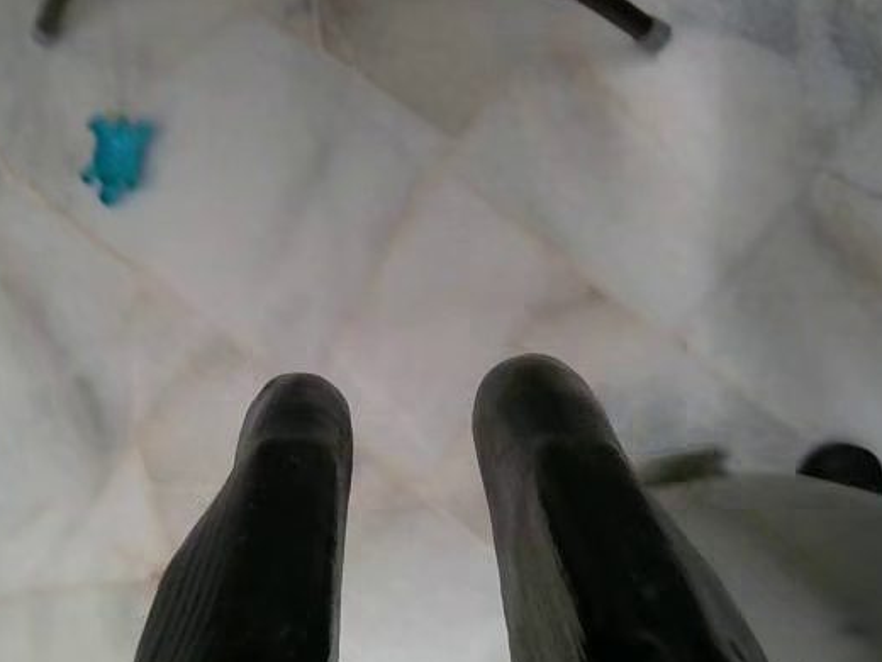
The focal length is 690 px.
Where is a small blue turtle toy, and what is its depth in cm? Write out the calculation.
Position in the image: (121, 145)
Edge pixels: (111, 205), (122, 116)
Apparent size = sqrt((122 - 111)**2 + (205 - 116)**2) = 90 px
Physical size ~ 9.1 cm
Depth = focal length * physical size / apparent size = 690 * 9.1 / 90 = 69.8 cm
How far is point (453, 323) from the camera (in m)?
0.650
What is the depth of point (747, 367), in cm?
60.3
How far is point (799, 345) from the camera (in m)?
0.597
